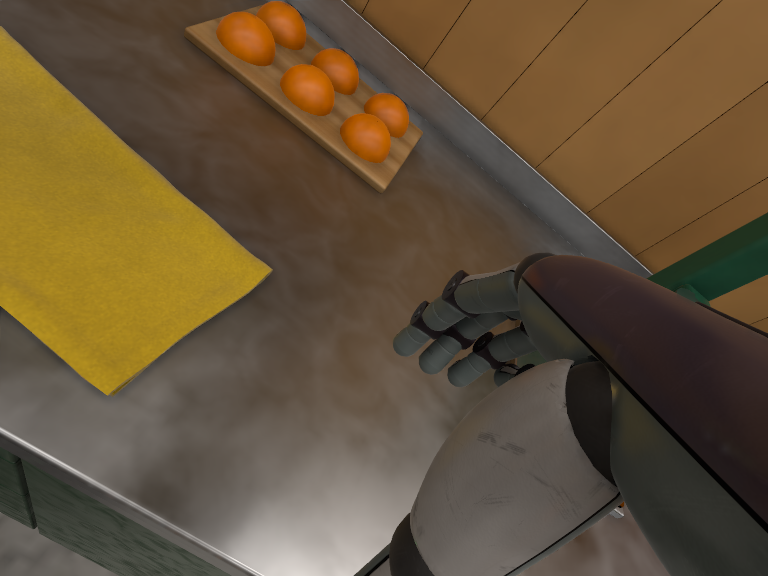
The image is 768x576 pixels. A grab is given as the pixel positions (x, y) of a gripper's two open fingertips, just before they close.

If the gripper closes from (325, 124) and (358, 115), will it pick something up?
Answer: No

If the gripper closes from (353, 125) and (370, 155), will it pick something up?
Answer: No

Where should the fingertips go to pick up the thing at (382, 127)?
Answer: [[346, 114], [376, 165]]

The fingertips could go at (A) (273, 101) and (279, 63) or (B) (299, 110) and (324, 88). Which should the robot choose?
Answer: B

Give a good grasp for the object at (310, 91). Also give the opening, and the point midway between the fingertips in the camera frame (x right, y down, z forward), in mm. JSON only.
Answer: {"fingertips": [[275, 75], [337, 109]], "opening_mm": 86, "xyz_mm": [-98, -252, 546]}

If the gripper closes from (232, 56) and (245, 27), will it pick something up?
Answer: Yes

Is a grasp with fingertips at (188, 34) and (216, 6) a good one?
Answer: No

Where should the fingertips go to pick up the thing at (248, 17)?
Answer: [[210, 22], [281, 58]]

